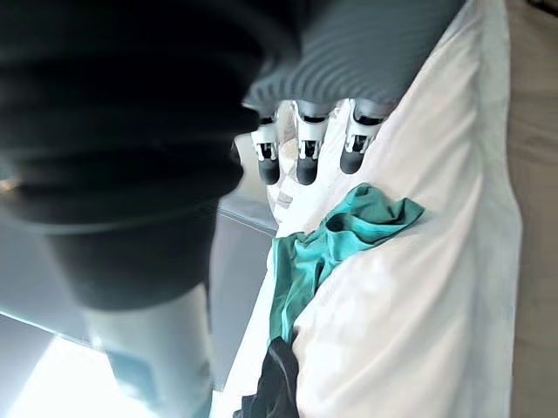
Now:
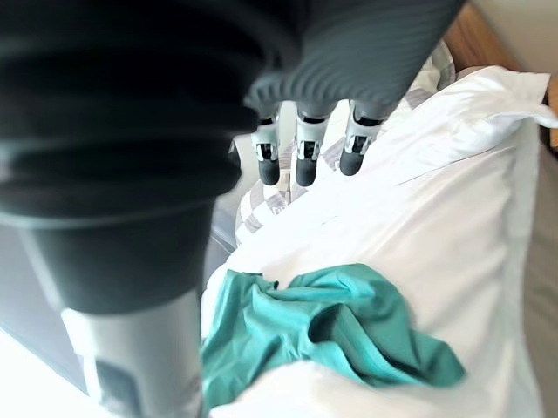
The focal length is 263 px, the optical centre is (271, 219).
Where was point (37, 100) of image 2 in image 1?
on the gripper
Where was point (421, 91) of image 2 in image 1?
hidden
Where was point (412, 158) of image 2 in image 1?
hidden
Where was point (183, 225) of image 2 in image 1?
on the gripper
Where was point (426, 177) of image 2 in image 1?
hidden
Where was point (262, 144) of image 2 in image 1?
on the gripper
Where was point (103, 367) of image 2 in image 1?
on the gripper
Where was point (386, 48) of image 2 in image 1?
on the gripper
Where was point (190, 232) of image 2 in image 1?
on the gripper
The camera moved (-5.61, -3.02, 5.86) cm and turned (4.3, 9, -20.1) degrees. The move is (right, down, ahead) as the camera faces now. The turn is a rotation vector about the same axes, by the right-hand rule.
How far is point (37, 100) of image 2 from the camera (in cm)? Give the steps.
Match in image 1: it moves with the camera, so can't triangulate
Depth by eye ≈ 4.1 cm
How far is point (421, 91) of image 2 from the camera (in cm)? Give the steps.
Match in image 1: hidden, so can't triangulate
Depth by eye ≈ 64.4 cm
